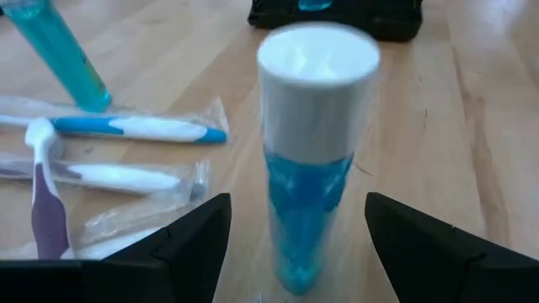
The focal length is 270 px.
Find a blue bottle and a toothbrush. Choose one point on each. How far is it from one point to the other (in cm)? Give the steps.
Blue bottle: pixel (34, 16), depth: about 14.4 cm
Toothbrush: pixel (145, 127), depth: about 16.2 cm
Offset in the image plane: about 7.7 cm
Depth offset = 16.2 - 14.4 = 1.8 cm
Straight-line distance = sqrt(offset in the image plane^2 + depth offset^2) = sqrt(7.7^2 + 1.8^2) = 7.9 cm
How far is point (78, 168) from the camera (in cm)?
14.3
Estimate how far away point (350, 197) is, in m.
0.137
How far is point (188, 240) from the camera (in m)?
0.068
